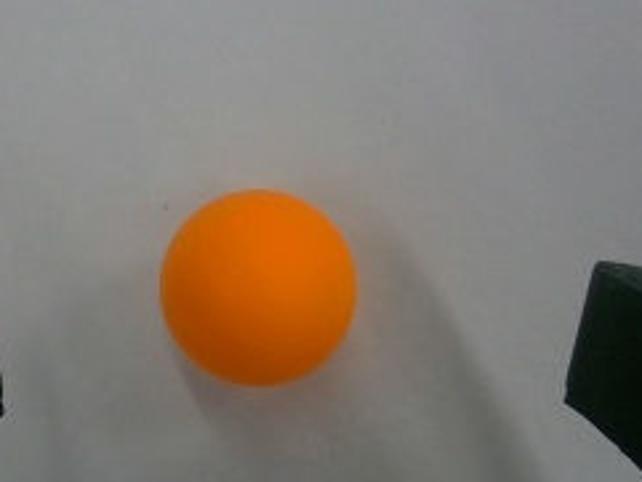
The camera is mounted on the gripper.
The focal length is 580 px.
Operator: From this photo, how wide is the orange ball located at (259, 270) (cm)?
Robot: ~3.8 cm
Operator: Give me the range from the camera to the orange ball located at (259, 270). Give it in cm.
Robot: ~10.5 cm
